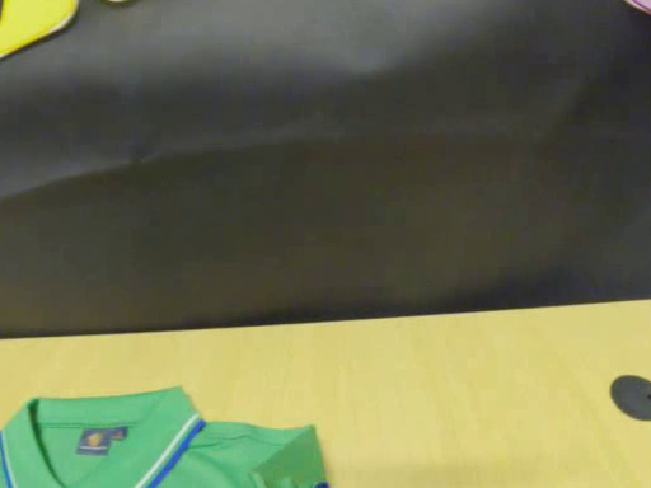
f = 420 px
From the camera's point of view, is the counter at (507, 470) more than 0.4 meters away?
no
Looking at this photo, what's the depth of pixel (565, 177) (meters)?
The camera is separated from pixel (565, 177) by 0.315 meters.
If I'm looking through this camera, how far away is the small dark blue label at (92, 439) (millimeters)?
Along the camera's viewing axis, the small dark blue label at (92, 439) is 226 millimeters out.
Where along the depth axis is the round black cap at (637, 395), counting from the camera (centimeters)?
The estimated depth of the round black cap at (637, 395) from the camera is 23.1 centimeters.
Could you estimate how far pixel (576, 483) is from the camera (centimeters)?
Looking through the camera, pixel (576, 483) is about 17.3 centimeters away.
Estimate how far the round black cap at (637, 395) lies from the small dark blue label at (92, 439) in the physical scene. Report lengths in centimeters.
The actual distance between the small dark blue label at (92, 439) and the round black cap at (637, 395) is close to 42.0 centimeters.
